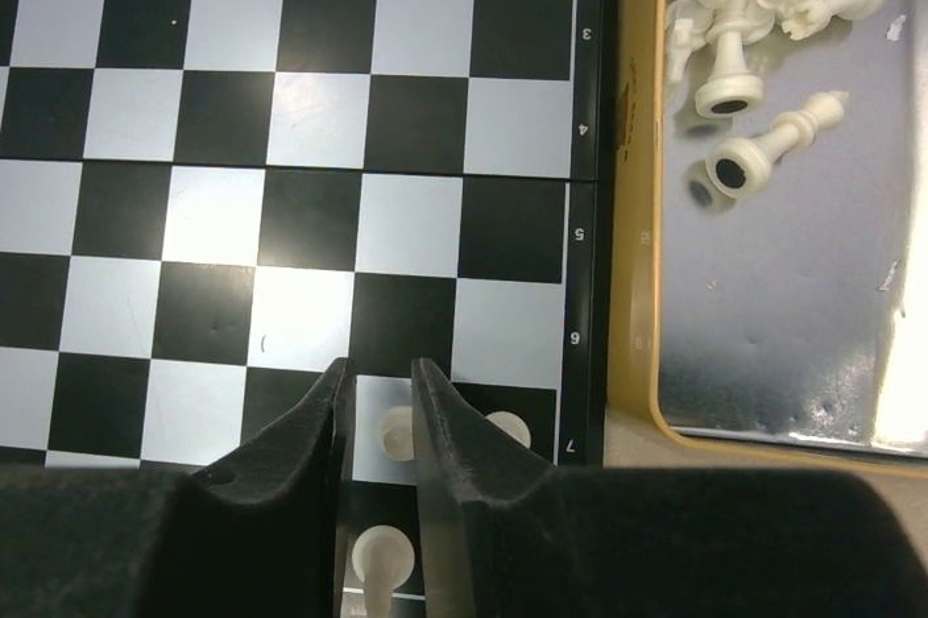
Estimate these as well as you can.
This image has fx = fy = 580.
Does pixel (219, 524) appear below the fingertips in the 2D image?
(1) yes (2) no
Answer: (1) yes
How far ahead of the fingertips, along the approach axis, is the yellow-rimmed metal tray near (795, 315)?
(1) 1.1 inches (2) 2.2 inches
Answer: (1) 1.1 inches
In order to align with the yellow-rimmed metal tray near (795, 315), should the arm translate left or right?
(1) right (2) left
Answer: (1) right
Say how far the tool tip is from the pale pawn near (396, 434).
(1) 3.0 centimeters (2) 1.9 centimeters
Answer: (1) 3.0 centimeters
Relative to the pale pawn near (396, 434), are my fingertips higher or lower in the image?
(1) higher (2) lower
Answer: (1) higher
